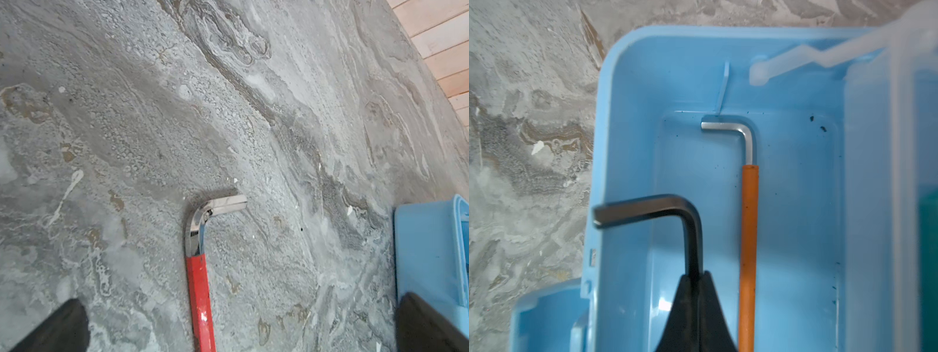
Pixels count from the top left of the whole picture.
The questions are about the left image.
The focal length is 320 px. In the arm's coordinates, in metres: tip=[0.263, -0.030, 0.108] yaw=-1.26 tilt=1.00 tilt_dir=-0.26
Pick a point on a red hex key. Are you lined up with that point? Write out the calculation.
Red hex key: pixel (203, 311)
Spot straight below the gripper: (111, 286)
Error right in the image ≈ 0.056 m
Error up in the image ≈ -0.017 m
Image right, in the arm's axes = (cos(yaw), sin(yaw)) = (cos(-1.26), sin(-1.26)) = (0.306, -0.952)
Image up, in the arm's axes = (-sin(yaw), cos(yaw)) = (0.952, 0.306)
Move = error right × image right + error up × image up = 0.056 × (0.306, -0.952) + (-0.017) × (0.952, 0.306) = (0.001, -0.059) m
Target = tip + move = (0.263, -0.030) + (0.001, -0.059) = (0.264, -0.089) m
Length of the move = √(0.001² + (-0.059)²) = 0.059 m
Lined up (within 0.02 m)? 0.059 ≥ 0.02, so no
